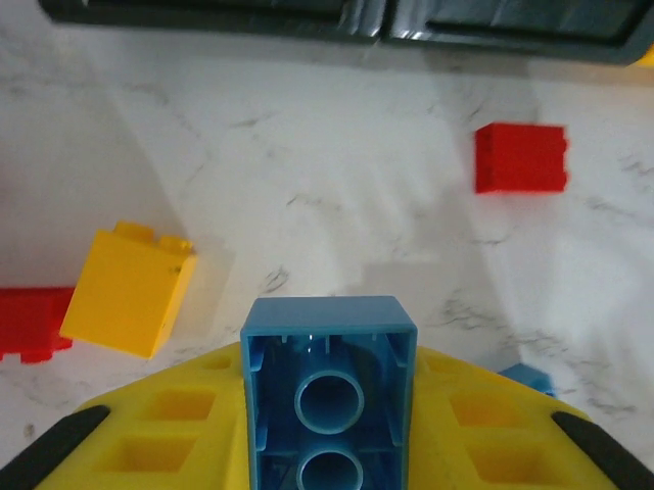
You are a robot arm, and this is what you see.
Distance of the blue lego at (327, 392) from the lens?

84 mm.

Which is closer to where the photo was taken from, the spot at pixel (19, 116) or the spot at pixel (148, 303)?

The spot at pixel (148, 303).

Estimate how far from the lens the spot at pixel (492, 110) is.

197 mm.

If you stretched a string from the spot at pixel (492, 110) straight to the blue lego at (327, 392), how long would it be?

170 mm.

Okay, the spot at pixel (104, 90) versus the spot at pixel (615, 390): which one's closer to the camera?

The spot at pixel (104, 90).

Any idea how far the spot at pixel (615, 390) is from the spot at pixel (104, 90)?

288 mm.

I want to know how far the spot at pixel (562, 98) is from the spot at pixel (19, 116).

251 mm.

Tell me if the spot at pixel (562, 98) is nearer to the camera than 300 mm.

Yes.

